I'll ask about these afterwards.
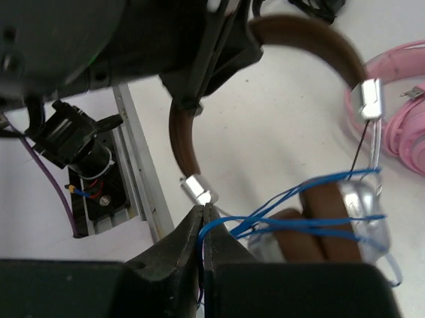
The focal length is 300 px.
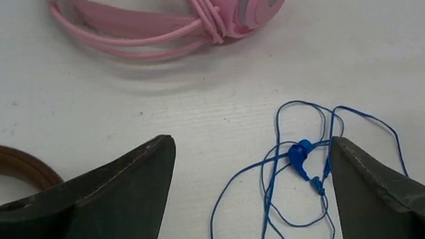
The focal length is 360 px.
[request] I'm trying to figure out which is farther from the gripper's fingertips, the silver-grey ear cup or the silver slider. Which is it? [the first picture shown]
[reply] the silver-grey ear cup
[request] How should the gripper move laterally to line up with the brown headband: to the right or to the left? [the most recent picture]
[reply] left
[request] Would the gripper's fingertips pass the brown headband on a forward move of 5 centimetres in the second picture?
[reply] yes
